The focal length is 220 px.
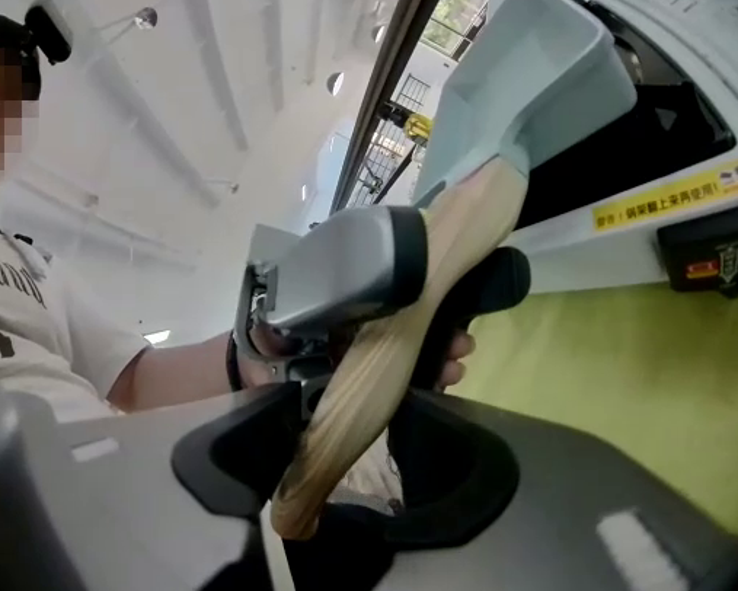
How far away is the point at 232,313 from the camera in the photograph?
420.2cm

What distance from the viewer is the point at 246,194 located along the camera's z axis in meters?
4.06

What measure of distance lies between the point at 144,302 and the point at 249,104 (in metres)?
4.34

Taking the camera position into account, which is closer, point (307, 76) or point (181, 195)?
point (181, 195)

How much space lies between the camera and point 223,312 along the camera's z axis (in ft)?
13.49

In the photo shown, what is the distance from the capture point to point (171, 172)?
2275mm

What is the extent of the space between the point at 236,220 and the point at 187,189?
4.201 ft

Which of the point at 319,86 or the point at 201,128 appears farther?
the point at 319,86

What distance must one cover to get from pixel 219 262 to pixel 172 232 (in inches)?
47.17

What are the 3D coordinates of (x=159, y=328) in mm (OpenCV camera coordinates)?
(-3913, 722, 3111)

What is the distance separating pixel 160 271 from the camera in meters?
2.85

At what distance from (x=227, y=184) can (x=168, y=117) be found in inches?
79.57

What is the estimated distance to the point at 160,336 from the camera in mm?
2611

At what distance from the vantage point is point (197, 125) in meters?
2.33

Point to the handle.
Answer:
(431, 277)

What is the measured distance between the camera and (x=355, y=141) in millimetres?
735

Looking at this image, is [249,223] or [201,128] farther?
[249,223]

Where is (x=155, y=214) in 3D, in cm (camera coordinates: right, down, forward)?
(-324.2, -117.1, 231.4)
